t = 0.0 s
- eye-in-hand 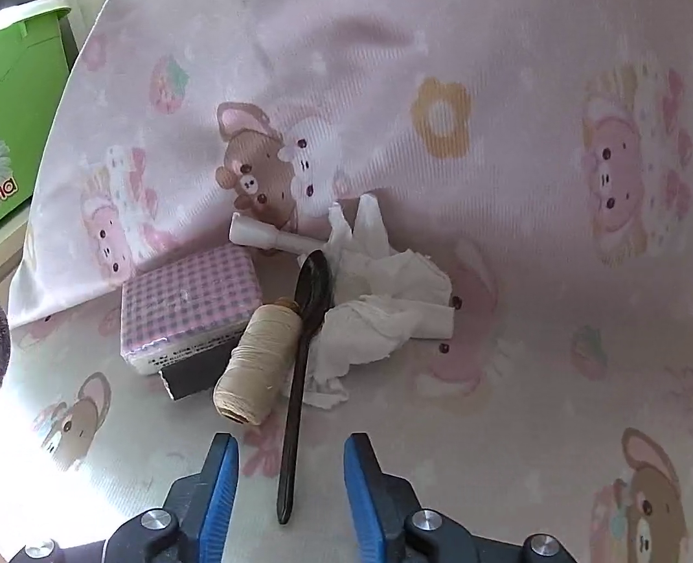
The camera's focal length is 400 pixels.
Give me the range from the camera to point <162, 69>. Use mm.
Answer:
Roughly 168 mm
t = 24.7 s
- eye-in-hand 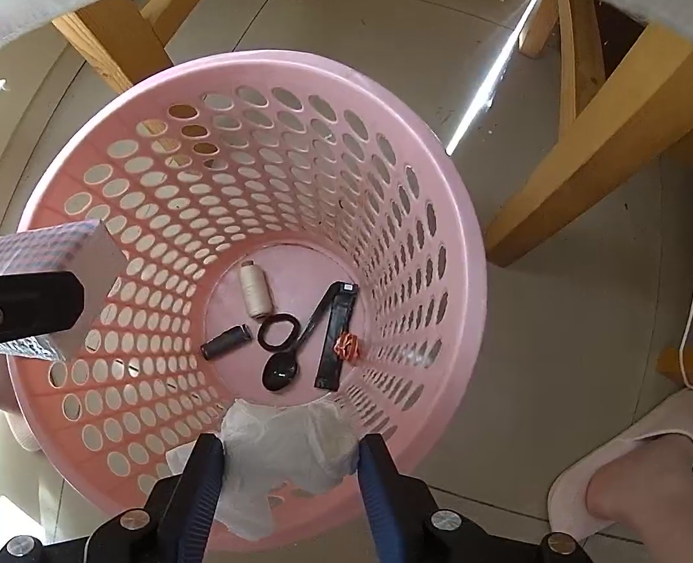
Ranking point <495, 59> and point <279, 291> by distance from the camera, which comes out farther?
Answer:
Point <495, 59>
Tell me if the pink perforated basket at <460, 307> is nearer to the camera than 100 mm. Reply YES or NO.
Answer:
NO
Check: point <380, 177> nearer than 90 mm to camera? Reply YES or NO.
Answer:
NO
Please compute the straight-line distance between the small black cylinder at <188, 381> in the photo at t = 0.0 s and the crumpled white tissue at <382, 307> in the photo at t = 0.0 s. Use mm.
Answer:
Roughly 90 mm
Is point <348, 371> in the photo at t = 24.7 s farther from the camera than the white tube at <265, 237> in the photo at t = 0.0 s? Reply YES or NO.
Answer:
YES
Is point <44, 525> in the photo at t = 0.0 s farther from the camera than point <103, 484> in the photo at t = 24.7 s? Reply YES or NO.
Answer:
NO
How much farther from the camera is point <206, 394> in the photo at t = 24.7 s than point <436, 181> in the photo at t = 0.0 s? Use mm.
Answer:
153 mm
